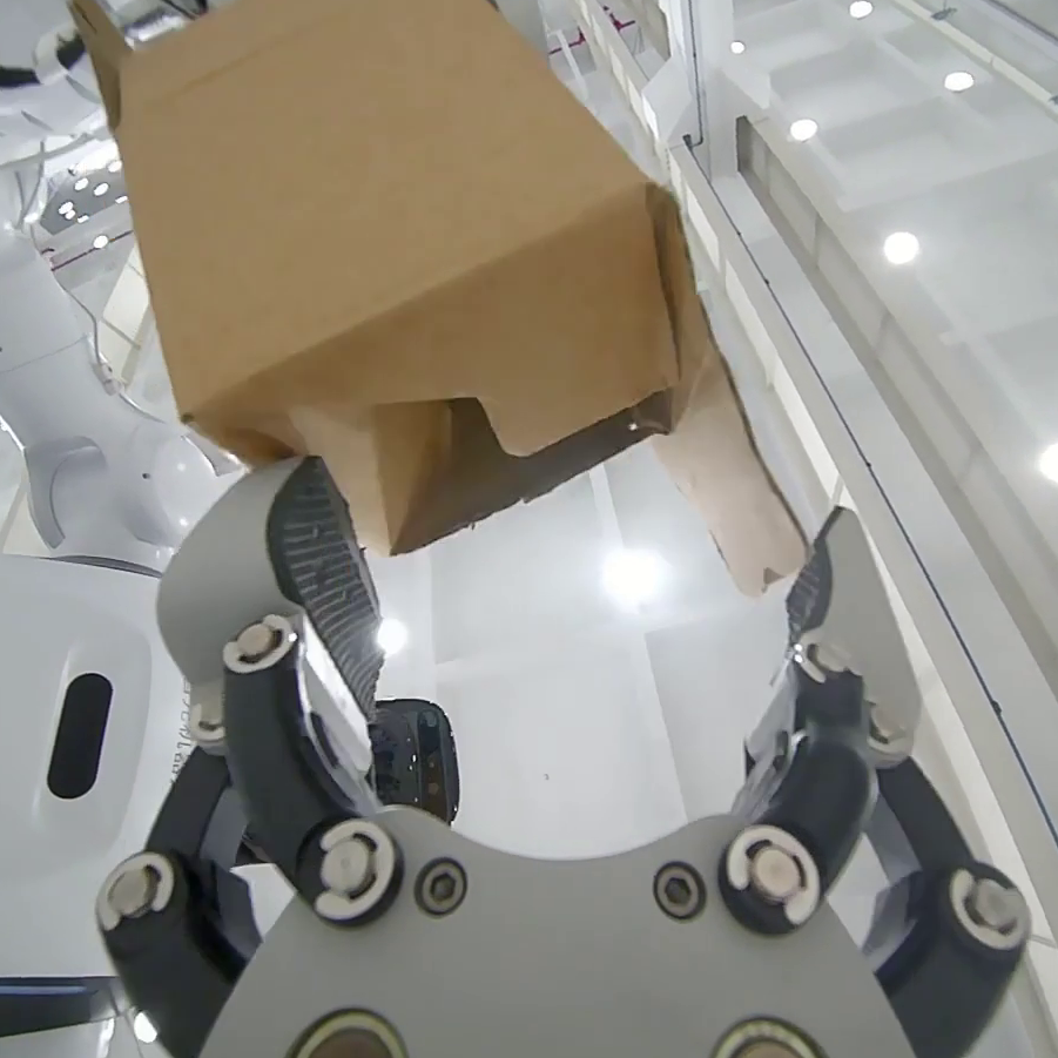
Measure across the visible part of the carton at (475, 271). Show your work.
Physical size ≈ 8.4 cm
Opposite edges: (163, 352), (680, 219)
Apparent size = √((680 - 163)² + (352 - 219)²) = 534 px
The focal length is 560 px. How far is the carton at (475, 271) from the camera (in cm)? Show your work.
Depth = focal length · physical size / apparent size = 560 · 8.4 / 534 = 8.8 cm
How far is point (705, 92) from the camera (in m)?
5.596
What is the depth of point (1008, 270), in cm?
395.2
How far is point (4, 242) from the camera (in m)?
0.375
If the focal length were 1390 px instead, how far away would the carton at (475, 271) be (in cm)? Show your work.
Depth = focal length · physical size / apparent size = 1390 · 8.4 / 534 = 21.9 cm
